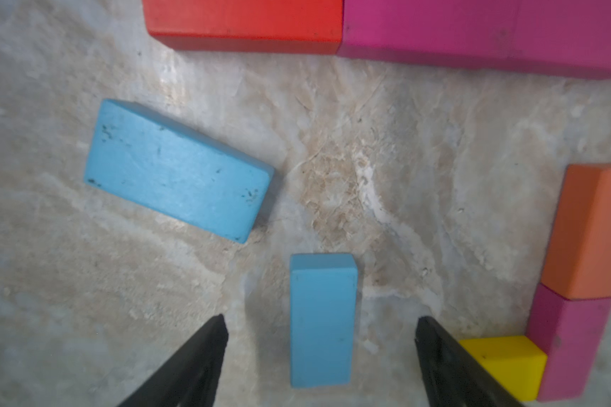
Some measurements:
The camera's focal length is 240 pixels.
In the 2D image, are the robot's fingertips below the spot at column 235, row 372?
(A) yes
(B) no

B

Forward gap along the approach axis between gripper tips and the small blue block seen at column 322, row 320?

0.9 centimeters

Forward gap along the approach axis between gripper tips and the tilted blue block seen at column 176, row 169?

1.5 centimeters

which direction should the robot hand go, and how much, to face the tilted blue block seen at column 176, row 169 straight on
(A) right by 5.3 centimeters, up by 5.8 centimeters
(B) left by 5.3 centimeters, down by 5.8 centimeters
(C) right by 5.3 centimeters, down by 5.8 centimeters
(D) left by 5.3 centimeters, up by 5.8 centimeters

D

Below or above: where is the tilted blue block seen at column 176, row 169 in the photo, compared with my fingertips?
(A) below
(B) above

B

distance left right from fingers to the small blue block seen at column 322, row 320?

left by 0.2 centimeters

